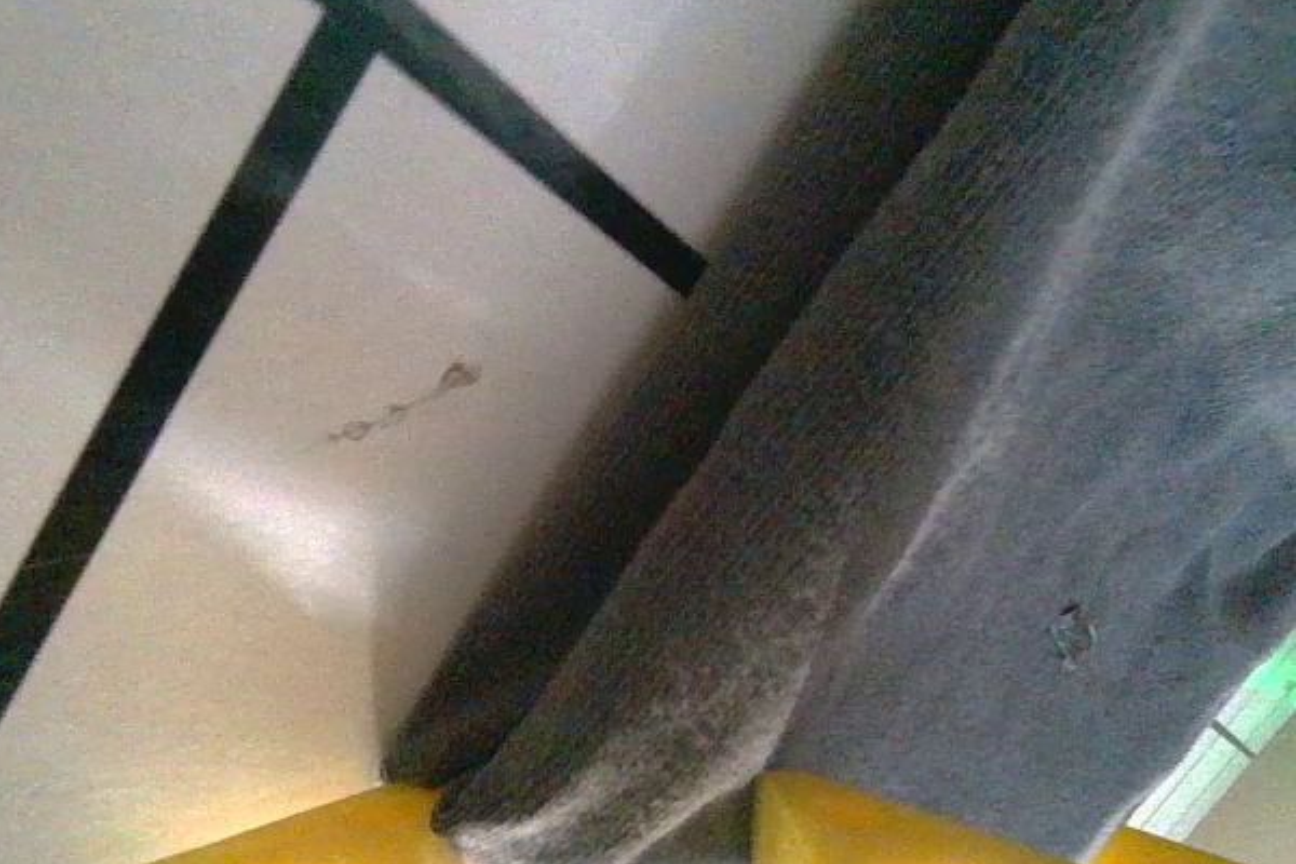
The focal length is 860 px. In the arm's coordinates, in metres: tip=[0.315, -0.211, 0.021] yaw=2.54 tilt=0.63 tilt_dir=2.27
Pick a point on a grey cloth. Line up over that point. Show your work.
Grey cloth: pixel (973, 562)
Where the gripper would land: (613, 808)
Gap right in the image: about 0.051 m
Gap up in the image: about 0.013 m
Image right, in the arm's axes = (cos(yaw), sin(yaw)) = (cos(2.54), sin(2.54)) = (-0.824, 0.566)
Image up, in the arm's axes = (-sin(yaw), cos(yaw)) = (-0.566, -0.824)
Move = gap right * image right + gap up * image up = 0.051 * (-0.824, 0.566) + 0.013 * (-0.566, -0.824) = (-0.049, 0.018) m
New position = tip + move = (0.315, -0.211) + (-0.049, 0.018) = (0.266, -0.193) m
Length of the move = sqrt((-0.049)^2 + 0.018^2) = 0.052 m
Lined up before the move (within 0.02 m)? 0.052 >= 0.02, so no
